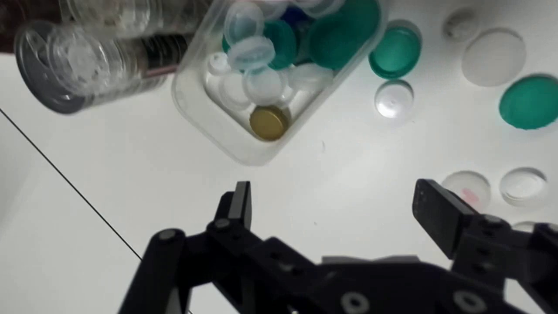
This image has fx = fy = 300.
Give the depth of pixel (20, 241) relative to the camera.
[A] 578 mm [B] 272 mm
[A] 578 mm
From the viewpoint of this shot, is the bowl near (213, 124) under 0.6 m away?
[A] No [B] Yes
[B] Yes
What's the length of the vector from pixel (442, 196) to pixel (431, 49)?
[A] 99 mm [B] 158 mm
[B] 158 mm
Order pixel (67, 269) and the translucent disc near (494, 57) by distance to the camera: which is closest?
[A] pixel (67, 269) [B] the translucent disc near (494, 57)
[B] the translucent disc near (494, 57)
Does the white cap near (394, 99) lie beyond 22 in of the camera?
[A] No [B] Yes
[A] No
